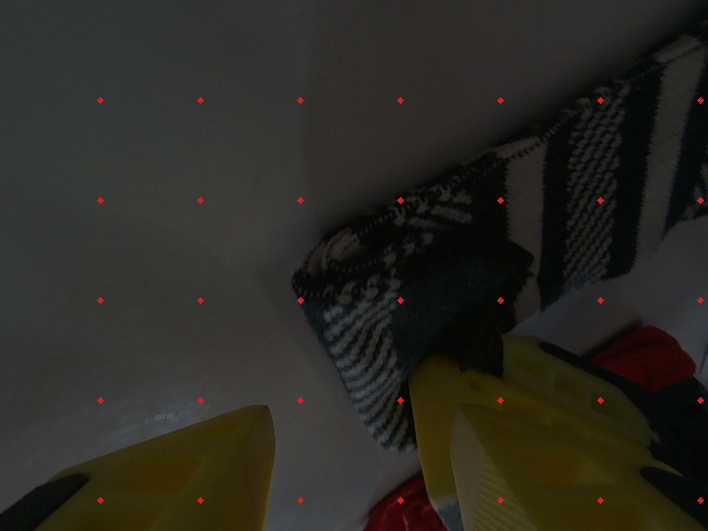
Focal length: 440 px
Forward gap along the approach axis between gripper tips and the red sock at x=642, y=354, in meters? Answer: roughly 0.119 m
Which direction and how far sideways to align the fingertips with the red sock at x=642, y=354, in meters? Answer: right: 0.151 m
